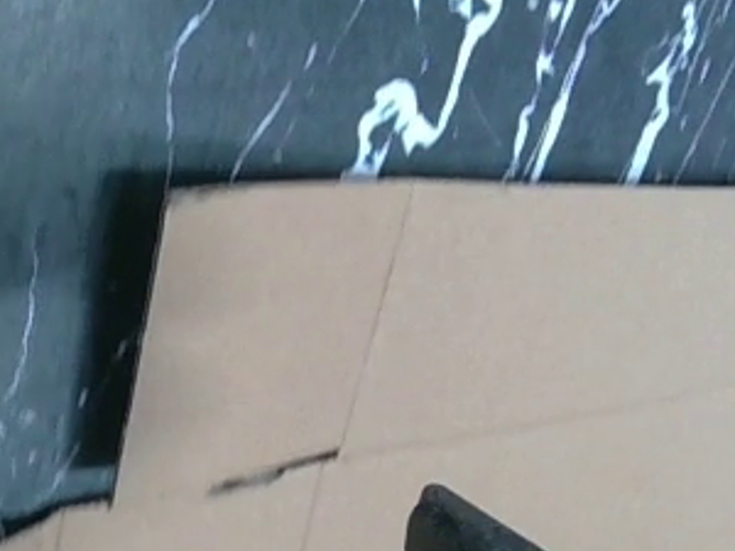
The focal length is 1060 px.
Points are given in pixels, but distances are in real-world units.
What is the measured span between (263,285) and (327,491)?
57 mm

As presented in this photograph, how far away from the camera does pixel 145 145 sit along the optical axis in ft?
0.534

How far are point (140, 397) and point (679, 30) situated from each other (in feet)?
0.486

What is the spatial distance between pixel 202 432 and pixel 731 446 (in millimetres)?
211

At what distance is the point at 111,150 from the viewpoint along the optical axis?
15.9 centimetres

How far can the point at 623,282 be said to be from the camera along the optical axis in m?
0.267

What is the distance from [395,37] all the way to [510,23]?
0.099 ft

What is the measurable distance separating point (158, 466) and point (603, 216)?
0.394 feet

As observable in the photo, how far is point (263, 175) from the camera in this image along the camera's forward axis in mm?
181

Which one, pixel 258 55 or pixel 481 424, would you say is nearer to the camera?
pixel 258 55

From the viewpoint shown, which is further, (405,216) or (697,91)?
(697,91)

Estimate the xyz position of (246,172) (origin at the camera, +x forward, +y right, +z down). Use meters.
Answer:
(0.178, -0.021, -0.017)

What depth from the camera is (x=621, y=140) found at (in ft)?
0.821

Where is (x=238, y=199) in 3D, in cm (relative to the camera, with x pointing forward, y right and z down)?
(17.6, -2.2, -1.2)

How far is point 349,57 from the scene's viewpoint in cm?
18.6

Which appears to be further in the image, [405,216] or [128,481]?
[405,216]

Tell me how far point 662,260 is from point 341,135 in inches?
4.54

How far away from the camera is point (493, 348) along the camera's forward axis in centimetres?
24.1

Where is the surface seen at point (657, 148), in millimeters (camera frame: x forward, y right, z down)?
(261, 65, -28)

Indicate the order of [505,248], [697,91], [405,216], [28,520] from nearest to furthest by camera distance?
1. [28,520]
2. [405,216]
3. [505,248]
4. [697,91]

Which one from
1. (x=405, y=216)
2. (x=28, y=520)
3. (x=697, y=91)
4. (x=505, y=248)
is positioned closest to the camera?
(x=28, y=520)

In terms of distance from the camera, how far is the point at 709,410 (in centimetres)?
32.7

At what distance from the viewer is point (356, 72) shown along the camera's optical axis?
0.617 ft
